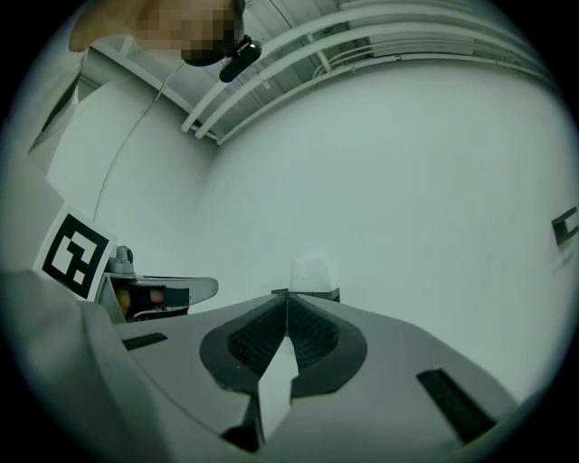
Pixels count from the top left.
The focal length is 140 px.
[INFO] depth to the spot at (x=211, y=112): 108cm
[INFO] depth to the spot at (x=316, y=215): 49cm
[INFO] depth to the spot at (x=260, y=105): 118cm
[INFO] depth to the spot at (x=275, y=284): 48cm
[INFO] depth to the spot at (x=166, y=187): 89cm
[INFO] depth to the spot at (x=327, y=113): 66cm
